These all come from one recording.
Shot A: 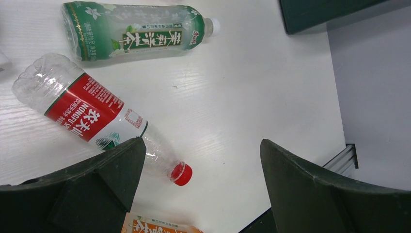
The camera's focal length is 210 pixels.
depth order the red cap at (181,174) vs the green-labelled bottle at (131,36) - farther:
The red cap
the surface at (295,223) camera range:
9 cm
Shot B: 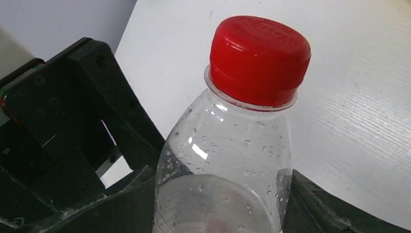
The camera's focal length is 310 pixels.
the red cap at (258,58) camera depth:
9 cm
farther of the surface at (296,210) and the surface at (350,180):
The surface at (350,180)
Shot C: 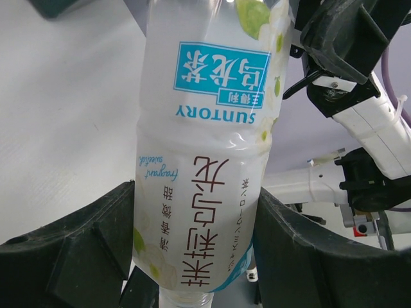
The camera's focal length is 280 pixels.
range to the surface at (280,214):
10 cm
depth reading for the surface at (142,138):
11 cm
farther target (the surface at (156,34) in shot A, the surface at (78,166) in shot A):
The surface at (156,34) in shot A
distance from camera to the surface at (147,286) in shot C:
49 cm
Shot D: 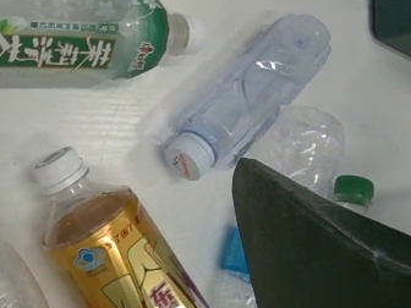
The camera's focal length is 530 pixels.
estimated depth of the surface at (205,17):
45 cm
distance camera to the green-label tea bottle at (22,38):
28 cm
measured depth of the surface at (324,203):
12 cm
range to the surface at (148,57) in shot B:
65 cm
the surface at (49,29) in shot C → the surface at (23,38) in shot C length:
6 cm
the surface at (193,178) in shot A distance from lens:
36 cm
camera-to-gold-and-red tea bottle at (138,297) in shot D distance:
31 cm
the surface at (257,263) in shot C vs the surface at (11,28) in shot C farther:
The surface at (11,28) in shot C
